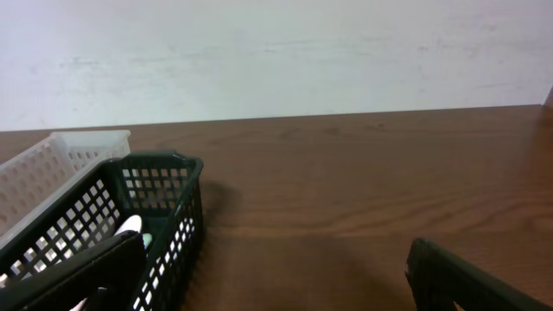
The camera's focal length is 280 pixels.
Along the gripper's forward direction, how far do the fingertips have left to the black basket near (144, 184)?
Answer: 8.6 inches
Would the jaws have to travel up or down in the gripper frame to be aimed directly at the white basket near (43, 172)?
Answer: Down
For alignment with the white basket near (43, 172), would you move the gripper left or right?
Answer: Left
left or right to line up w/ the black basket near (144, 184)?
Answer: Left
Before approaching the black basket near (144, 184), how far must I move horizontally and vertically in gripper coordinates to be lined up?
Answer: Left by 6.2 inches / down by 4.0 inches
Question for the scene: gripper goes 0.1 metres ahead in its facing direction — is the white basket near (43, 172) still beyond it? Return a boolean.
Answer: True
